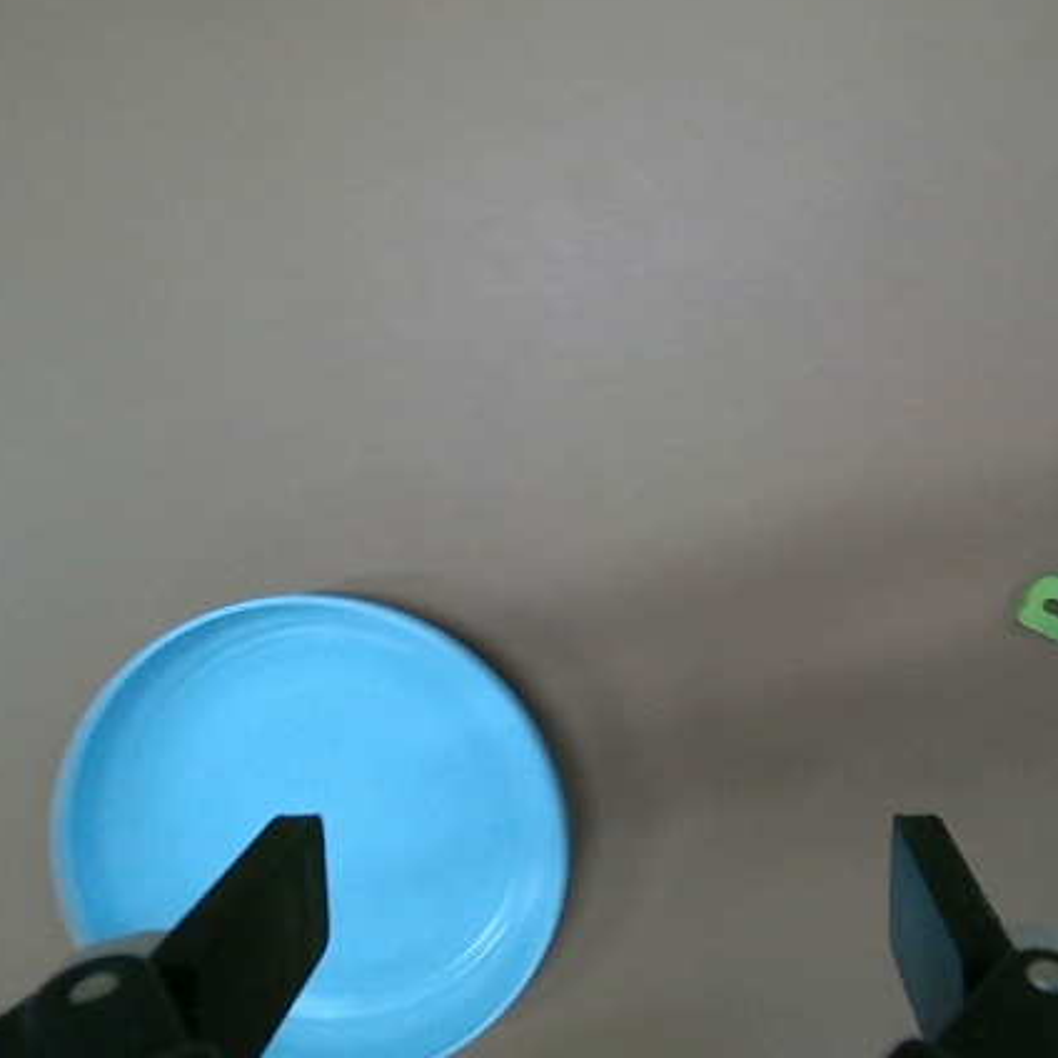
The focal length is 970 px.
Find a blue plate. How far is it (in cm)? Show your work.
Pixel: (333, 707)
Edge pixels: (102, 692), (543, 955)
Apparent size = sqrt((543 - 102)^2 + (955 - 692)^2) = 513 px
Actual size ≈ 19.6 cm
Depth = focal length * actual size / apparent size = 970 * 19.6 / 513 = 37.1 cm
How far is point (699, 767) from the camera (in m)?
0.39
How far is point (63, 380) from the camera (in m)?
0.38
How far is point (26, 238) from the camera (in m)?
0.38
